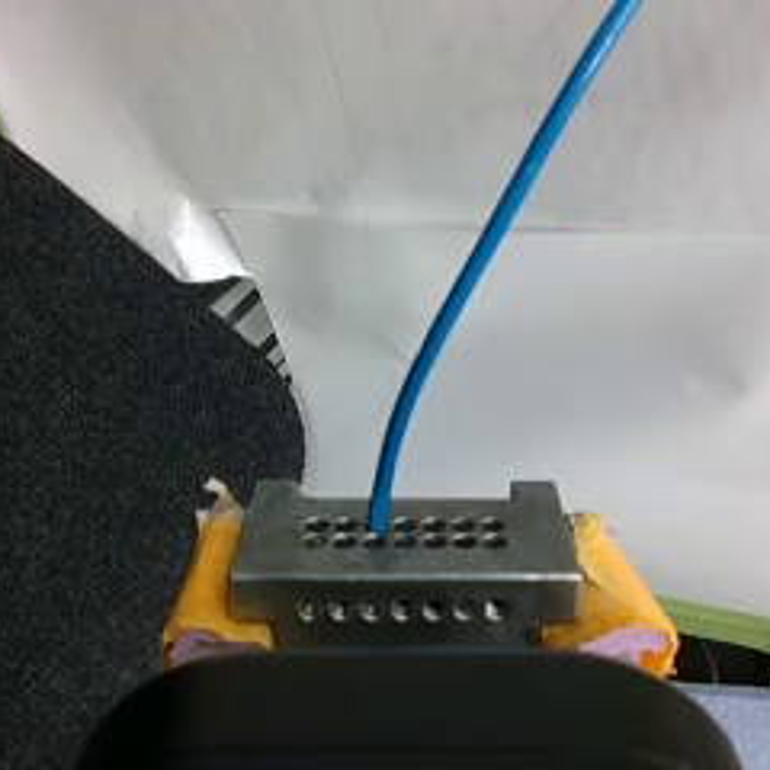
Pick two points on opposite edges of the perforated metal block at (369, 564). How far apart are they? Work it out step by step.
Actual size ≈ 4.1 cm
Edge pixels: (232, 564), (575, 564)
Size in the image = 575 - 232 = 343 px
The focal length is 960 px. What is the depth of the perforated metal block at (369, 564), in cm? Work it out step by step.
Depth = focal length * actual size / size in the image = 960 * 4.1 / 343 = 11.5 cm
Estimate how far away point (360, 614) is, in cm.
11.5
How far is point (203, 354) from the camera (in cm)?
47.4
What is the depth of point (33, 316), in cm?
43.4
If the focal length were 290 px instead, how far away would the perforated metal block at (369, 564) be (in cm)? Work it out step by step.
Depth = focal length * actual size / size in the image = 290 * 4.1 / 343 = 3.5 cm
